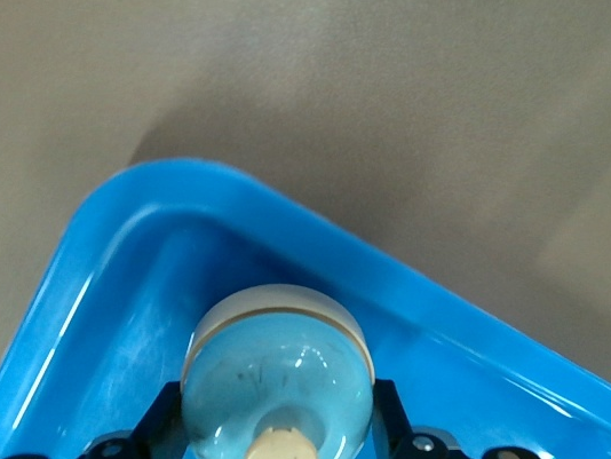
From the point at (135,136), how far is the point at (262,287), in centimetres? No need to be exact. 6
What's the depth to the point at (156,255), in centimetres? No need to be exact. 15
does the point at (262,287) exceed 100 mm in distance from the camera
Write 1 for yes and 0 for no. 1
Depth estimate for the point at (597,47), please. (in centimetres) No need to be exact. 15
